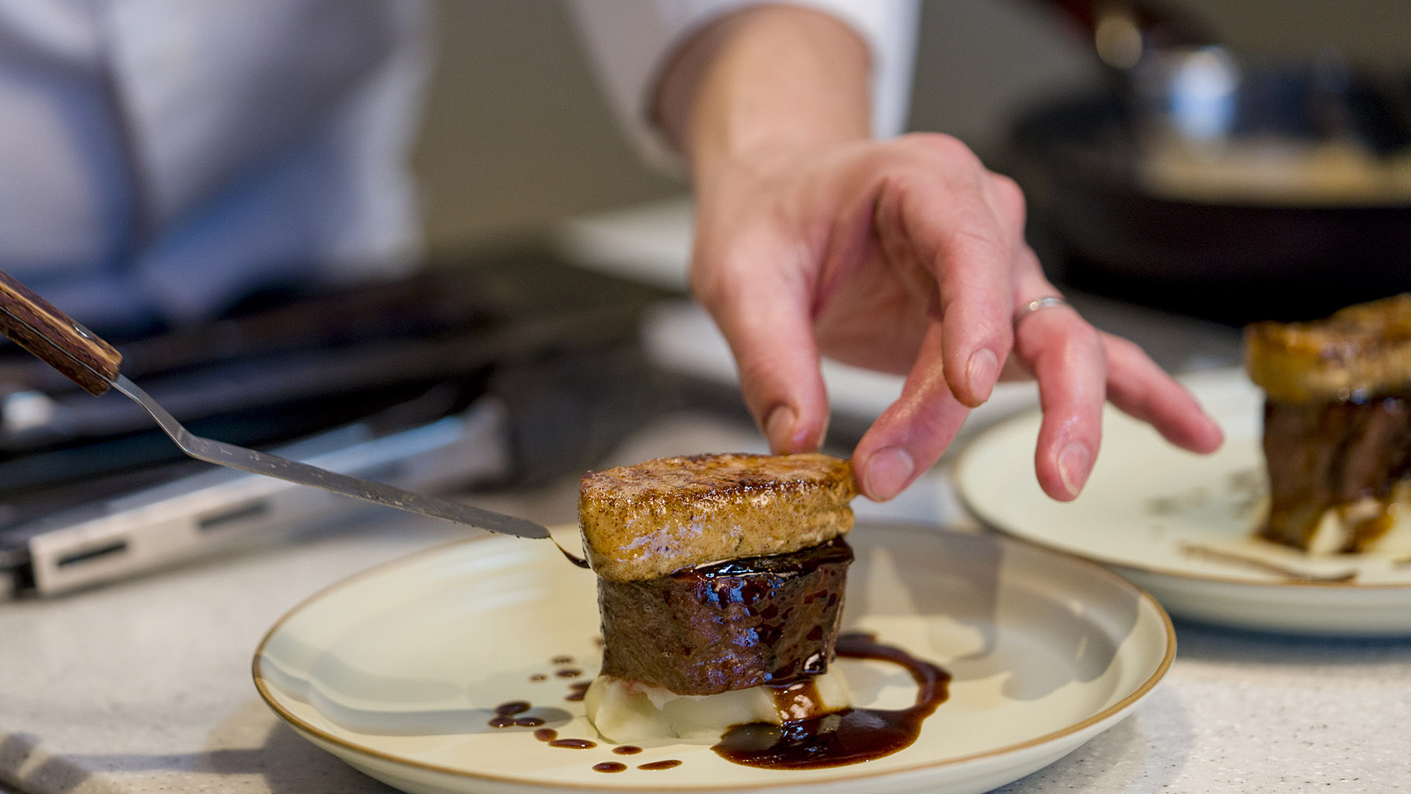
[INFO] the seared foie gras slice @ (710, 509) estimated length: 69 mm
